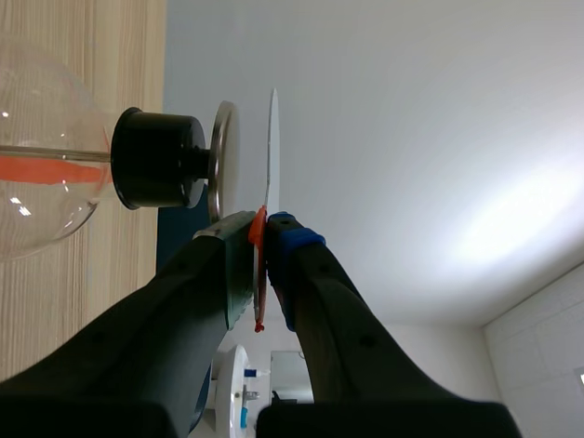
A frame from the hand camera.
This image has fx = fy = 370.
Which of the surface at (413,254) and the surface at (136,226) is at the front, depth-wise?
The surface at (136,226) is closest.
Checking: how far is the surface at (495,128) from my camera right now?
It's 113 centimetres away.
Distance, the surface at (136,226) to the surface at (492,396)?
Around 274 centimetres, point to point.
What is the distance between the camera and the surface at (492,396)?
That's 239 centimetres.
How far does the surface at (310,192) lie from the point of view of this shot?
I'd estimate 142 centimetres.
